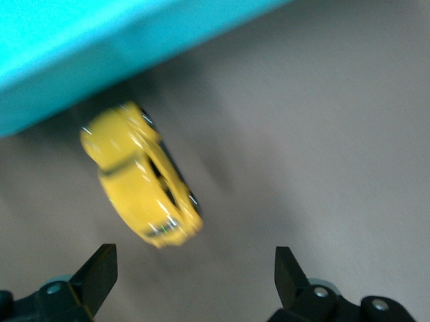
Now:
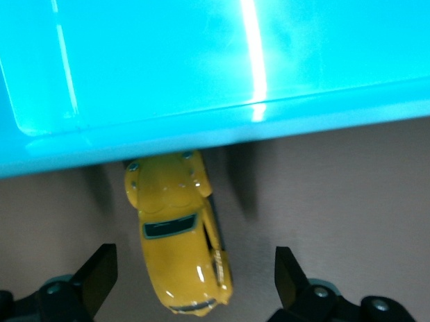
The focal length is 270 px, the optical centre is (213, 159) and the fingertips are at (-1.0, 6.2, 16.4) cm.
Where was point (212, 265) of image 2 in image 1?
[167, 192]
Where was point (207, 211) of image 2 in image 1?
[152, 147]
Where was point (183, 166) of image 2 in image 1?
[122, 117]
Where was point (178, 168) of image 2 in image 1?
[118, 119]
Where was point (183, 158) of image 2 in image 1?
[119, 108]
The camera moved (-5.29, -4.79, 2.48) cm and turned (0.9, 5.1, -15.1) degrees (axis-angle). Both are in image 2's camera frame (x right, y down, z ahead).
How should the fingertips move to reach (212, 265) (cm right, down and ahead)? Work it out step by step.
Same point in image 1: (167, 192)
Lens distortion: small
With the camera's turn undone = (167, 192) rotated by (-0.9, -5.1, 15.1) degrees = (134, 180)
Disparity in y = 180 - 265 = -85 px
Pixels from centre = 180 - 159 = 21 px
Depth = (focal length · move down - pixels from centre · move ahead) / disparity = (270 · (-4.79) - 21 · 2.48) / (-85) = (-1293.3 - 52.08) / (-85) = -1345.38 / (-85) = 15.8 cm
Right of the camera = (x - centre x) · depth / focal length = (212 - 213) · 15.8 / 270 = -0.1 cm
Down from the camera = (y - centre y) · depth / focal length = (265 - 159) · 15.8 / 270 = 6.2 cm
Offset = (right, down, depth) - fingertips = (-0.1, 6.2, 15.8) - (-1.0, 6.2, 16.4) = (0.9, 0.0, -0.6) cm
If I closed now, would that point be between the fingertips? yes
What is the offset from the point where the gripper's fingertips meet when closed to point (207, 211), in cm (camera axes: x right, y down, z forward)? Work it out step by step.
Same point in image 1: (152, 147)
Lens distortion: small
With the camera's turn undone = (152, 147) rotated by (-0.9, -5.1, 15.1) degrees = (131, 132)
Disparity in y = 132 - 211 = -79 px
Pixels from centre = 132 - 159 = -27 px
Depth = (focal length · move down - pixels from centre · move ahead) / disparity = (270 · (-4.79) - (-27) · 2.48) / (-79) = (-1293.3 - (-66.96)) / (-79) = -1226.34 / (-79) = 15.5 cm
Right of the camera = (x - centre x) · depth / focal length = (207 - 213) · 15.5 / 270 = -0.3 cm
Down from the camera = (y - centre y) · depth / focal length = (211 - 159) · 15.5 / 270 = 3.0 cm
Offset = (right, down, depth) - fingertips = (-0.3, 3.0, 15.5) - (-1.0, 6.2, 16.4) = (0.7, -3.2, -0.9) cm
If I closed now, would that point be between the fingertips? no
